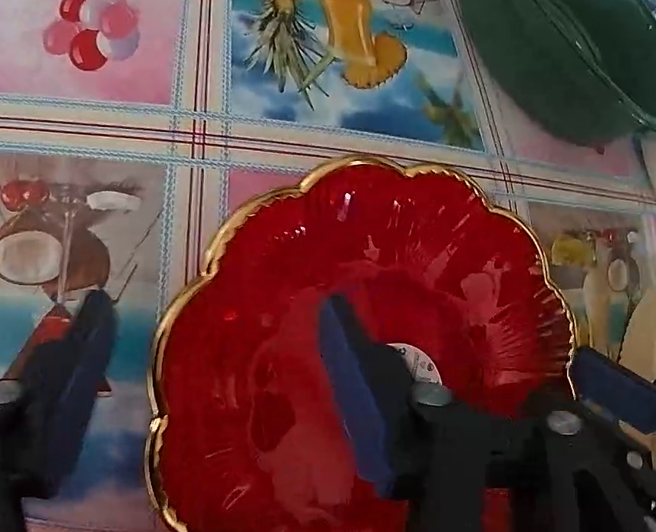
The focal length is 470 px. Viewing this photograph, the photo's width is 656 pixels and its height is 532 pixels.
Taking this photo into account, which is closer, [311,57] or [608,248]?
[311,57]

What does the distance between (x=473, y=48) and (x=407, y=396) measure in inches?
8.36

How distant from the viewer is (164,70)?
0.530 feet

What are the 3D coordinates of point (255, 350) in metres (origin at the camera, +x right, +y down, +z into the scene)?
(-0.023, 0.028, 0.152)

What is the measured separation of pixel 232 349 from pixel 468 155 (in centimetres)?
13.8

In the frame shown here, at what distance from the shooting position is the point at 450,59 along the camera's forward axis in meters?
0.224

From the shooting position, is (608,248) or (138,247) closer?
(138,247)

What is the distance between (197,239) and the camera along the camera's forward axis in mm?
153

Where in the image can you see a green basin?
(565,19)

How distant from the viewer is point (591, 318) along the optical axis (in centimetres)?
22.4

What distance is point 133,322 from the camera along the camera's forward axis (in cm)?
14.0

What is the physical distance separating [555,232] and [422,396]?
0.565ft

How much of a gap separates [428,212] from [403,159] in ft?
0.118

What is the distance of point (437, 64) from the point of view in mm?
218

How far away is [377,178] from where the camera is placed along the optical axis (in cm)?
15.7

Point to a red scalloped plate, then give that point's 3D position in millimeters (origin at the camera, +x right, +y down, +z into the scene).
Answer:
[374, 303], at (17, 14, 172)

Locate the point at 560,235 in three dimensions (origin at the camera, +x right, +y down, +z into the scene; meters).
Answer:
(0.122, -0.011, 0.225)

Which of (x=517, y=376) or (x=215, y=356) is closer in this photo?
(x=215, y=356)

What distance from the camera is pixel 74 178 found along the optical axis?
140mm
